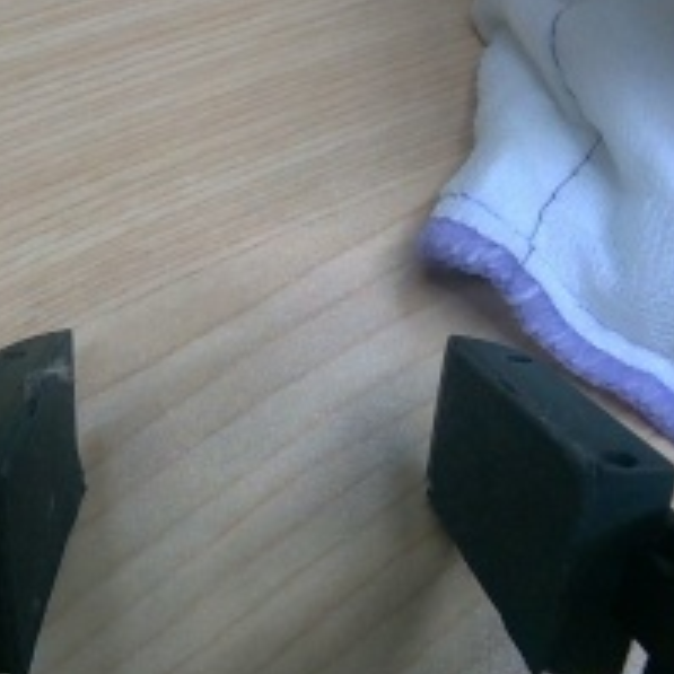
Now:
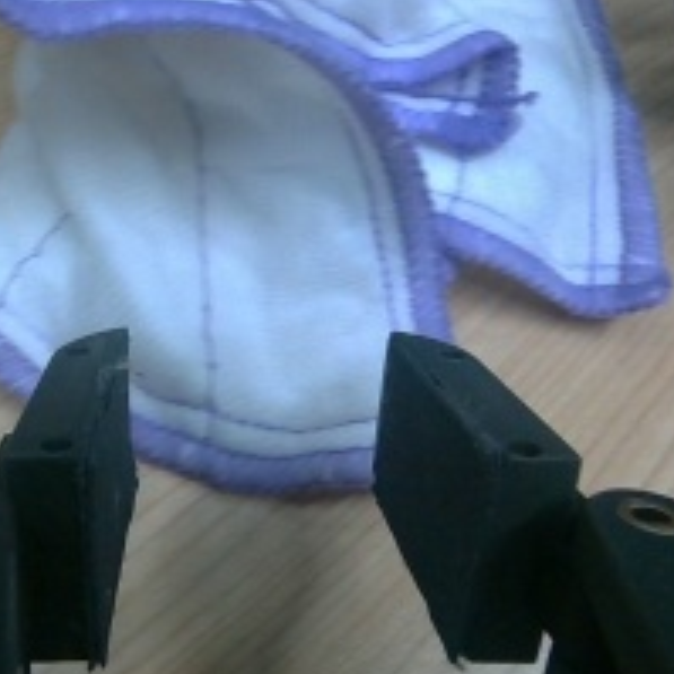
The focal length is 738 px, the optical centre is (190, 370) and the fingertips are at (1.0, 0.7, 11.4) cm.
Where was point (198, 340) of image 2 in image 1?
out of view
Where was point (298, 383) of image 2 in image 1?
out of view
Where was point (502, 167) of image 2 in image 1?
out of view
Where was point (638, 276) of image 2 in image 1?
out of view
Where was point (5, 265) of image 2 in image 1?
[531, 206]
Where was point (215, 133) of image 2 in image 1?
out of view
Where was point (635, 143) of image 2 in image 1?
out of view
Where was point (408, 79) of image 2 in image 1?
out of view
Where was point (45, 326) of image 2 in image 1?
[578, 281]
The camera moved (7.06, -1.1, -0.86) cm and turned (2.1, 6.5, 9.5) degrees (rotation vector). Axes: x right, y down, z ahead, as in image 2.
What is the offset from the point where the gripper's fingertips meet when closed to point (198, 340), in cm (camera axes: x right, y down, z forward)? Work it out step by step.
In image 1: out of view, so can't triangulate
Depth ≈ 12.7 cm
Right of the camera = (x − centre x) × depth ÷ focal length = (198 − 190) × 12.7 ÷ 738 = 0.1 cm
Down from the camera = (y − centre y) × depth ÷ focal length = (340 − 370) × 12.7 ÷ 738 = -0.5 cm
From the fingertips = (right, down, depth) − fingertips = (0.1, -0.5, 12.7) − (1.0, 0.7, 11.4) = (-0.9, -1.2, 1.3) cm
Is that point where the fingertips would close? no
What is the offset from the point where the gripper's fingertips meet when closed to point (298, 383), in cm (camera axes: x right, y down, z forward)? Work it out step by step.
In image 1: out of view, so can't triangulate
Depth ≈ 12.7 cm
Right of the camera = (x − centre x) × depth ÷ focal length = (298 − 190) × 12.7 ÷ 738 = 1.9 cm
Down from the camera = (y − centre y) × depth ÷ focal length = (383 − 370) × 12.7 ÷ 738 = 0.2 cm
From the fingertips = (right, down, depth) − fingertips = (1.9, 0.2, 12.7) − (1.0, 0.7, 11.4) = (0.9, -0.5, 1.3) cm
Is that point where the fingertips would close? maybe
